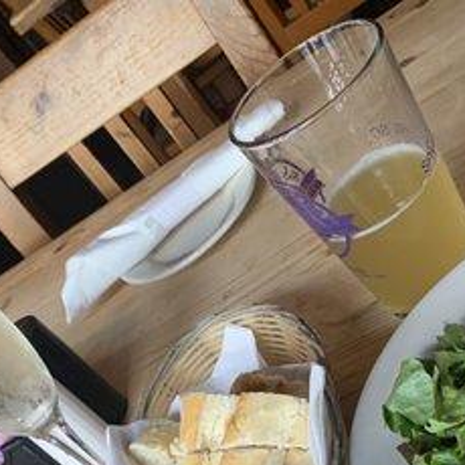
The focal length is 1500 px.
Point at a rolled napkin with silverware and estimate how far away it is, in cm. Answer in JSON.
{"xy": [156, 219], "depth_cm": 95.6}
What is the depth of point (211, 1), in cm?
101.0
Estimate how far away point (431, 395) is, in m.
0.67
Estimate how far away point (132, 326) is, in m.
0.95
